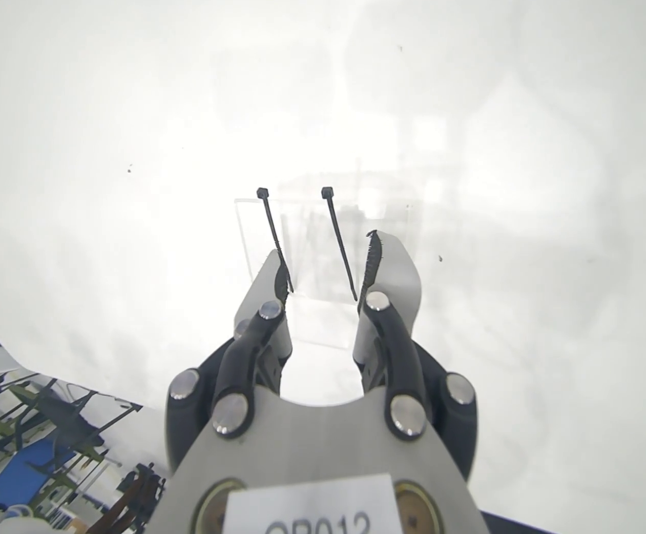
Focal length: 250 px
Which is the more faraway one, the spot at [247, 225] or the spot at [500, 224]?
Given the spot at [247, 225] and the spot at [500, 224], the farther one from the lens is the spot at [247, 225].
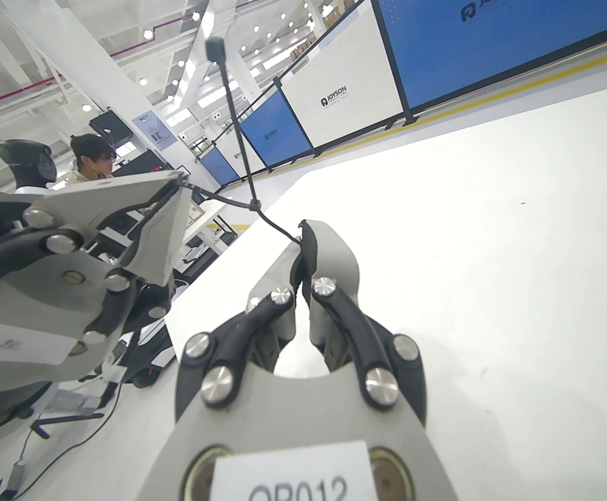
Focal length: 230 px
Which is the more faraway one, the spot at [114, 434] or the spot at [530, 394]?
Given the spot at [114, 434] and the spot at [530, 394], the farther one from the lens is the spot at [114, 434].
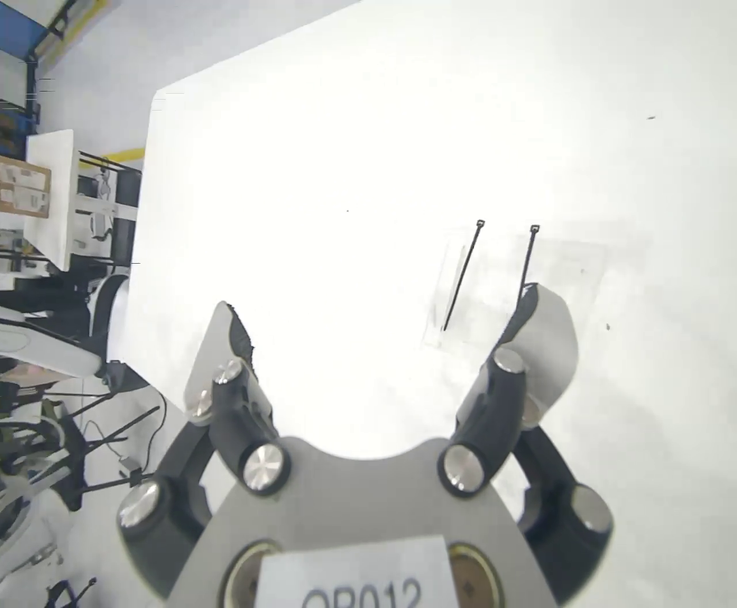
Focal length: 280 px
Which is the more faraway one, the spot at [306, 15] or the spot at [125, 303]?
Given the spot at [306, 15] and the spot at [125, 303], the farther one from the lens is the spot at [125, 303].
